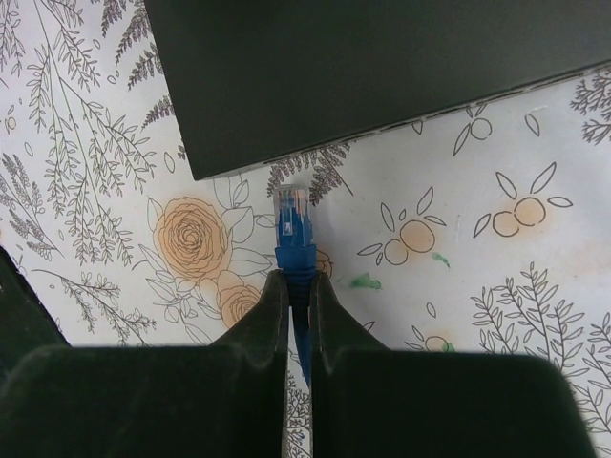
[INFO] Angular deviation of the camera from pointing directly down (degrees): 23
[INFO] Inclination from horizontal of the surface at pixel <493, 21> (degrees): 7
